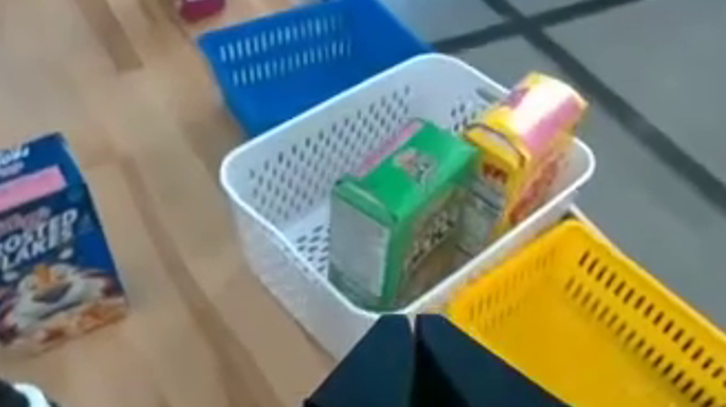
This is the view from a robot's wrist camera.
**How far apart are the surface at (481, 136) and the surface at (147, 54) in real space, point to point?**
approx. 0.361 m

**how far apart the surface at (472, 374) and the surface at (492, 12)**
approx. 2.225 m

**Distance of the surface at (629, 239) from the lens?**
approx. 1.597 m

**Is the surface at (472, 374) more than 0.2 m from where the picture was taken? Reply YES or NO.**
NO

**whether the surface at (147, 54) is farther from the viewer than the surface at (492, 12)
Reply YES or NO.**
NO

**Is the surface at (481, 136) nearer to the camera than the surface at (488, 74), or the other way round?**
the surface at (481, 136)

